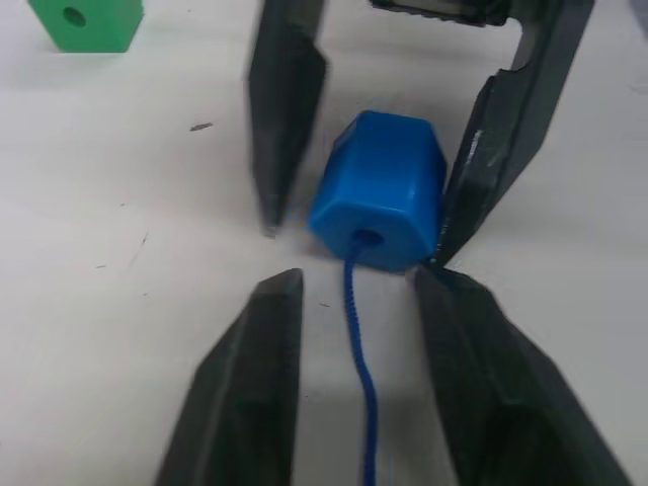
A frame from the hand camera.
What's the depth of the spot at pixel (x=324, y=313) in this frame? Roughly is fine. Write numbers in words. -> ten centimetres
How far does the camera sit from the spot at pixel (x=521, y=167)? Roughly is fine. Write numbers in words. -> nine centimetres
What's the as-the-crow-flies distance from the spot at pixel (x=324, y=313) to the spot at pixel (x=359, y=118)? Roughly is fine. Write numbers in words. -> five centimetres
Give the depth of the spot at pixel (x=113, y=211) relative to the camera. Roughly is fine. Write numbers in words. -> twelve centimetres
Taking the spot at pixel (x=401, y=211) as the reference, how far behind it is the spot at pixel (x=297, y=258) in depth? Roughly is fine. Write numbers in words. -> two centimetres
Depth estimate for the spot at pixel (x=359, y=118), please. Roughly is fine. Write numbers in words. -> ten centimetres
